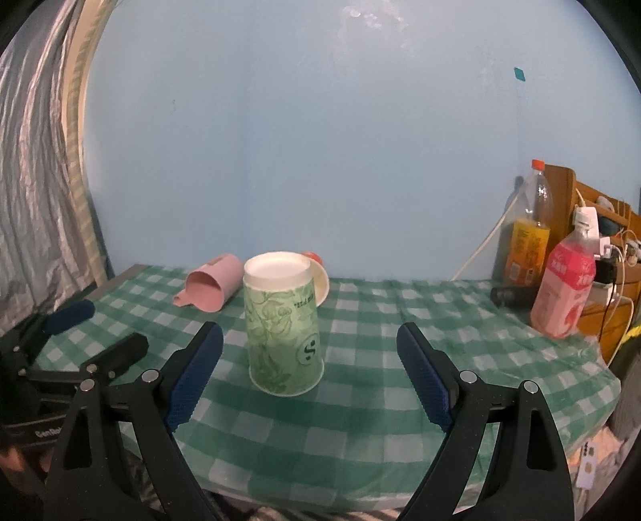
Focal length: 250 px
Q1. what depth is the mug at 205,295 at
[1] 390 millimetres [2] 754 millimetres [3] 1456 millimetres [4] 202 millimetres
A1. 1

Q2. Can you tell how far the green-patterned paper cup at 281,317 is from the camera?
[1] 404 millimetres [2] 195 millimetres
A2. 2

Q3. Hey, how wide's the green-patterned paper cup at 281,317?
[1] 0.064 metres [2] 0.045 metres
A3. 1

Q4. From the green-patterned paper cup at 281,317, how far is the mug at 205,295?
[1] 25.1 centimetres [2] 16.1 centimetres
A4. 1

